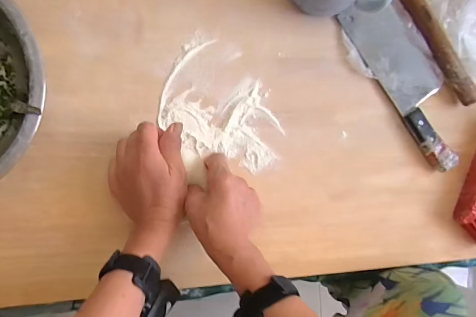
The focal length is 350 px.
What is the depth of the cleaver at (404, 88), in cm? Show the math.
Opposite edges: (351, 7), (456, 164)
Actual size ~ 27.1 cm
Size in the image = sqrt((456 - 351)**2 + (164 - 7)**2) = 189 px
Distance from the camera = focal length * actual size / size in the image = 350 * 27.1 / 189 = 50.2 cm
